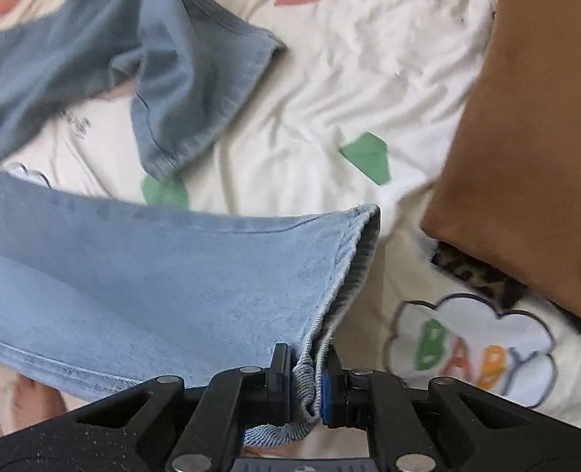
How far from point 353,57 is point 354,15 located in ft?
0.21

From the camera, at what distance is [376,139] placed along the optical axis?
1.155 ft

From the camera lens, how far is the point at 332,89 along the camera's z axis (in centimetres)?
37.1

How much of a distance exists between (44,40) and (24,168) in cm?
22.2

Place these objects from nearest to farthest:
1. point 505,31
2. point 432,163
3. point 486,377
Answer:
1. point 505,31
2. point 486,377
3. point 432,163

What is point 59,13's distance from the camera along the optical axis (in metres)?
0.43

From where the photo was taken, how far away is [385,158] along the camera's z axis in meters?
0.35

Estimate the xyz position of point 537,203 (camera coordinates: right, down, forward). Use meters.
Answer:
(0.186, -0.027, 0.245)

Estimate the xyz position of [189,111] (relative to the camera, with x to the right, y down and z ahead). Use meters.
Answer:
(-0.100, -0.125, 0.358)

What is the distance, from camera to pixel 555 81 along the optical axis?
0.23 m

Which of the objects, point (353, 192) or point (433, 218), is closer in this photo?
point (433, 218)

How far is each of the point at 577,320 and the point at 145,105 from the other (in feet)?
1.59

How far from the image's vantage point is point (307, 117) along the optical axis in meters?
0.37

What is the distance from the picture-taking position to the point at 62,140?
42.1 centimetres

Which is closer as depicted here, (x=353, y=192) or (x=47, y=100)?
(x=353, y=192)

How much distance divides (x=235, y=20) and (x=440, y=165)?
0.950ft

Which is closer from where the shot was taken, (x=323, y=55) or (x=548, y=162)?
(x=548, y=162)

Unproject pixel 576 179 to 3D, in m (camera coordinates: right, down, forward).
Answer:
(0.219, -0.047, 0.231)

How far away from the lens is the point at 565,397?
26.9 centimetres

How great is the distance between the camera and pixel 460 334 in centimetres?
30.7

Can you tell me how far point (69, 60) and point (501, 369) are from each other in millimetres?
586

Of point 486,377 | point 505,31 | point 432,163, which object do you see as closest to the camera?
point 505,31

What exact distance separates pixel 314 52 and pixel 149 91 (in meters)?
0.18
